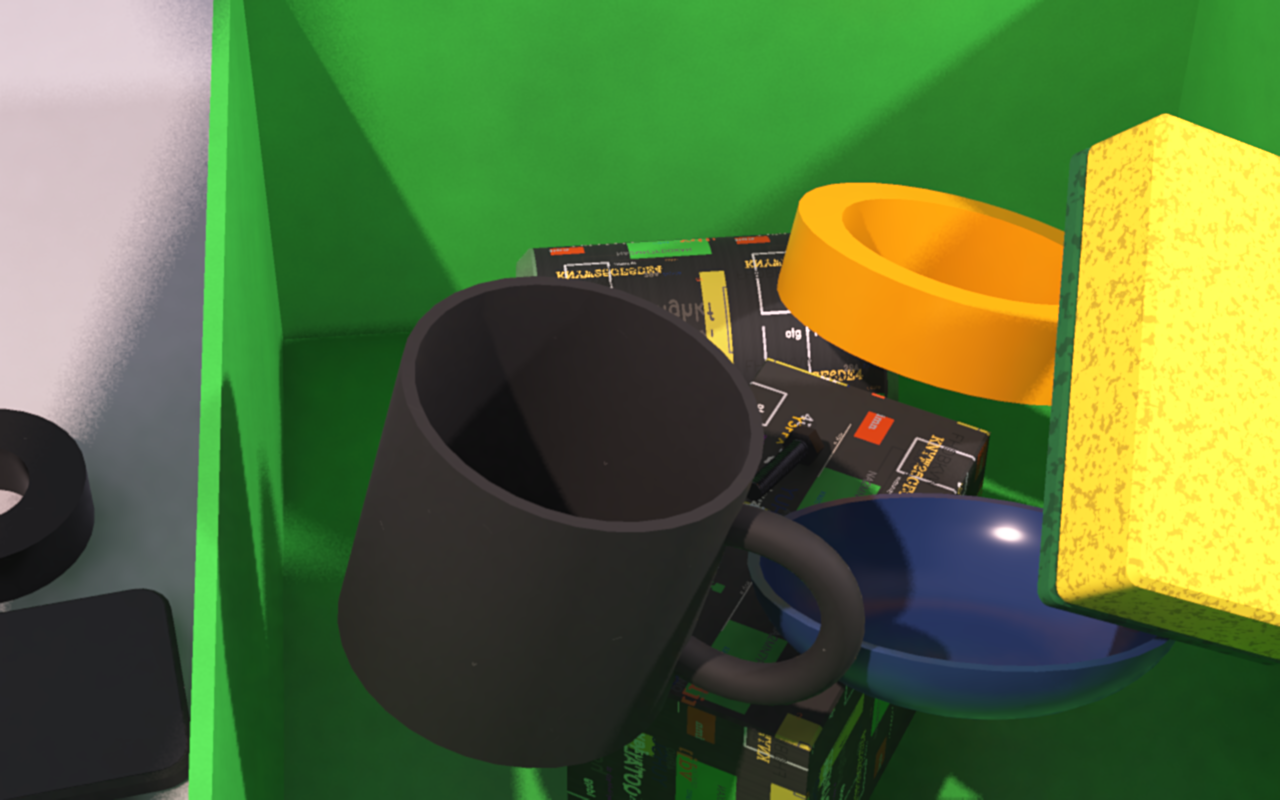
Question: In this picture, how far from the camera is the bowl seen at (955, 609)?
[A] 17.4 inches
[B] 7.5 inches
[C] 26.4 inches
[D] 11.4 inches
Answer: [C]

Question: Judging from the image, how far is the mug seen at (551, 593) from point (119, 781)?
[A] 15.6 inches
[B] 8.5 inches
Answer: [B]

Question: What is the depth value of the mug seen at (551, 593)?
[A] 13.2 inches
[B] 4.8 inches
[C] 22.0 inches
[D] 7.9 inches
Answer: [C]

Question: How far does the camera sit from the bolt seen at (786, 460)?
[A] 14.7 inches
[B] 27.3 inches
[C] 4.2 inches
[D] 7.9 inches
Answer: [B]

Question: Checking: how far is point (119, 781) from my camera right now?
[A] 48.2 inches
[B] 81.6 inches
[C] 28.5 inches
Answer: [C]

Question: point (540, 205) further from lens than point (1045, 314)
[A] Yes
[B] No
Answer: [A]

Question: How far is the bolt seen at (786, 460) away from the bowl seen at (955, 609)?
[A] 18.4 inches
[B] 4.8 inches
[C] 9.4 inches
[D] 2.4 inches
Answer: [D]

